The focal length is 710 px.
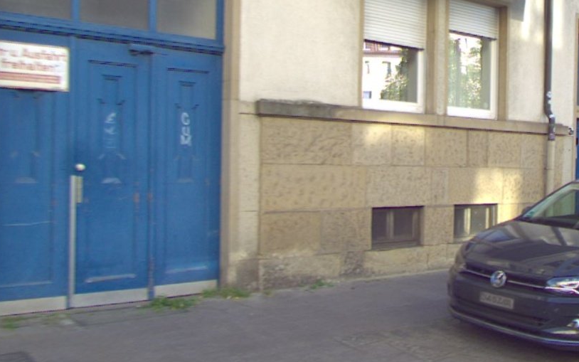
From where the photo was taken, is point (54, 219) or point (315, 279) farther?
point (315, 279)

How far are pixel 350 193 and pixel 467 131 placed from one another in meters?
2.16

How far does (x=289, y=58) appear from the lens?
8047 millimetres

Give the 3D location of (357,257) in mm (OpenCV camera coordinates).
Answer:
(839, 885, 8541)

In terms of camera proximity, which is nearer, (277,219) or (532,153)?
(277,219)

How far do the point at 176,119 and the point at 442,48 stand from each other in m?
3.75

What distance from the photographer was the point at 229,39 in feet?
25.3

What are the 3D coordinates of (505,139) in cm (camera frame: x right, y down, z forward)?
(313, -58, 992)

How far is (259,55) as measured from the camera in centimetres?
782

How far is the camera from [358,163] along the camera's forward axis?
849 centimetres

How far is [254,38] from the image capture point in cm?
781

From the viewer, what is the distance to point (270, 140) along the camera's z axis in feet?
25.7

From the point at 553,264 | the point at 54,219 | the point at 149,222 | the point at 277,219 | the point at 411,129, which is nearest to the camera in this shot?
the point at 553,264

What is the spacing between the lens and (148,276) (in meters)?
7.47

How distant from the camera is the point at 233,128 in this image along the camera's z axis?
7.70m

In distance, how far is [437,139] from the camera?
30.2ft

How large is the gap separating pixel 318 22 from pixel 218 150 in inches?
73.1

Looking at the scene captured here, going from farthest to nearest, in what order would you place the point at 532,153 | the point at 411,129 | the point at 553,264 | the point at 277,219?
the point at 532,153, the point at 411,129, the point at 277,219, the point at 553,264

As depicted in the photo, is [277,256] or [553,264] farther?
[277,256]

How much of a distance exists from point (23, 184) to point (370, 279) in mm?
3869

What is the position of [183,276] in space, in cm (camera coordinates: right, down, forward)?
(-108, 96, 767)

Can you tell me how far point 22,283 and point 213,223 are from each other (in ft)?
6.28

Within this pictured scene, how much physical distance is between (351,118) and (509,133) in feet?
9.46
